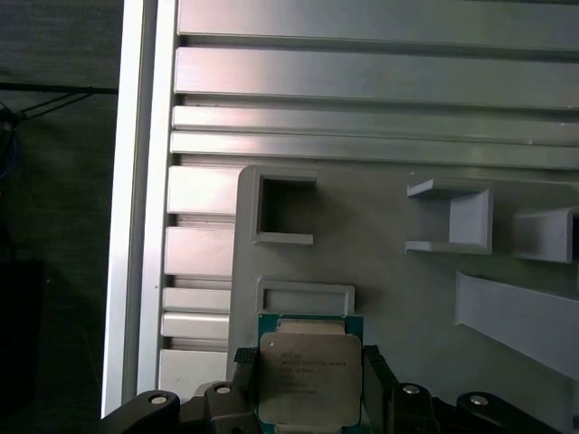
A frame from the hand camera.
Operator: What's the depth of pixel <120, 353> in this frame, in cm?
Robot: about 23.2 centimeters
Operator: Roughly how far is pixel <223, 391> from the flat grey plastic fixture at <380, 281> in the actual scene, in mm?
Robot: about 137 millimeters
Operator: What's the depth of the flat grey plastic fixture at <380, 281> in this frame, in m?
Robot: about 0.225 meters
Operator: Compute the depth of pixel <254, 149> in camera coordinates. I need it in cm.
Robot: about 23.6 centimeters
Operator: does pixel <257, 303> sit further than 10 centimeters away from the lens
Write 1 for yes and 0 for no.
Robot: 1
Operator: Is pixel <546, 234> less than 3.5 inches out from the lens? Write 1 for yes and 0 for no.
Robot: 0
